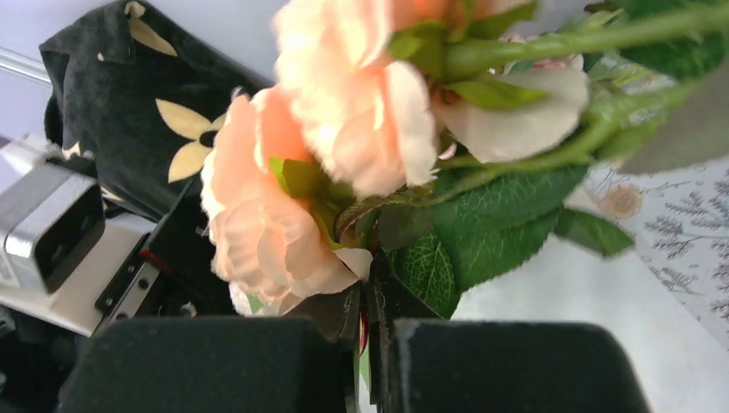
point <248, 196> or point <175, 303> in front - point <248, 196>
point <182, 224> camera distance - 21.9 centimeters
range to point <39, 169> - 15.7 centimeters
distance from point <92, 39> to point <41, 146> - 45.6 centimeters
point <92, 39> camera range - 50.1 centimeters
